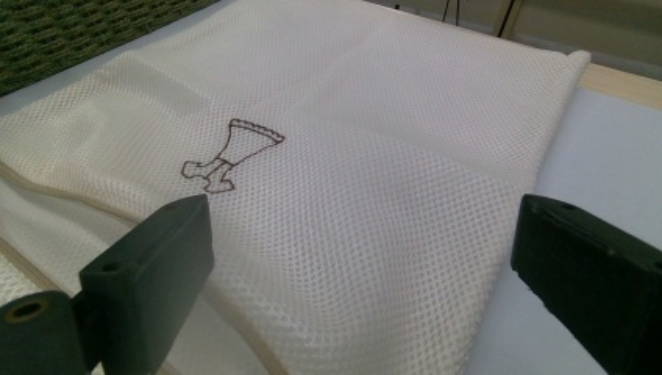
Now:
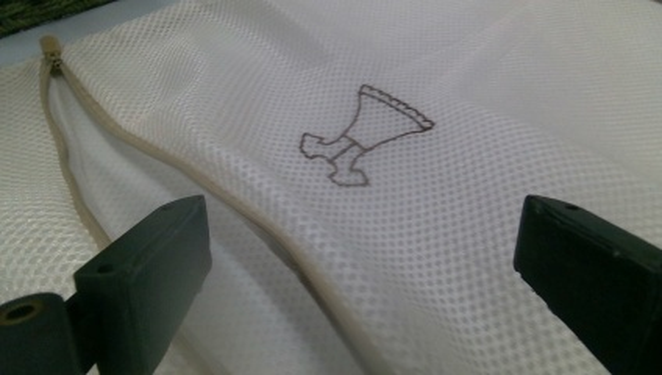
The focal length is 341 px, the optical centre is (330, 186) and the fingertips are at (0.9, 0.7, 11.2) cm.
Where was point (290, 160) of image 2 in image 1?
[172, 181]
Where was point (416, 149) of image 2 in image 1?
[271, 157]
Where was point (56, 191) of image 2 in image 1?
out of view
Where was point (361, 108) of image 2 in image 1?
[231, 136]
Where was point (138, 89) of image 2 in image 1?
[45, 151]
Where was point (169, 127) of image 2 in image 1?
[71, 173]
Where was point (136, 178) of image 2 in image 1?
[44, 217]
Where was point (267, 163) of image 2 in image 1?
[153, 186]
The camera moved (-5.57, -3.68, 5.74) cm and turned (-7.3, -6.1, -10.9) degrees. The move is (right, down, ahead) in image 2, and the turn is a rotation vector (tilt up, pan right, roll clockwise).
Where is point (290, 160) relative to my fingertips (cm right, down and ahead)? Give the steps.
Match in image 1: (172, 181)
Lens distortion: small
Corrected for the turn = (172, 181) rotated by (7.3, 6.1, 10.9) degrees = (220, 113)
Parallax in x = 220 - 290 = -70 px
Pixels from centre = 220 - 330 = -110 px
Depth = (focal length · move right - pixels from centre · move ahead) / parallax = (341 · (-5.57) - (-110) · 5.74) / (-70) = (-1899.37 - (-631.4)) / (-70) = -1267.97 / (-70) = 18.1 cm
Right of the camera = (x - centre x) · depth / focal length = (290 - 330) · 18.1 / 341 = -2.1 cm
Down from the camera = (y - centre y) · depth / focal length = (160 - 186) · 18.1 / 341 = -1.4 cm
Offset = (right, down, depth) - fingertips = (-2.1, -1.4, 18.1) - (0.9, 0.7, 11.2) = (-3.0, -2.1, 6.9) cm
Would the fingertips close on that exact spot? no
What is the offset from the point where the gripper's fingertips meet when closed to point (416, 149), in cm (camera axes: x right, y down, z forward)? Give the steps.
Match in image 1: (271, 157)
Lens distortion: small
Corrected for the turn = (271, 157) rotated by (7.3, 6.1, 10.9) degrees = (318, 106)
Parallax in x = 318 - 416 = -98 px
Pixels from centre = 318 - 330 = -12 px
Depth = (focal length · move right - pixels from centre · move ahead) / parallax = (341 · (-5.57) - (-12) · 5.74) / (-98) = (-1899.37 - (-68.88)) / (-98) = -1830.49 / (-98) = 18.7 cm
Right of the camera = (x - centre x) · depth / focal length = (416 - 330) · 18.7 / 341 = 4.7 cm
Down from the camera = (y - centre y) · depth / focal length = (149 - 186) · 18.7 / 341 = -2.0 cm
Offset = (right, down, depth) - fingertips = (4.7, -2.0, 18.7) - (0.9, 0.7, 11.2) = (3.8, -2.7, 7.5) cm
Would the fingertips close on that exact spot? no
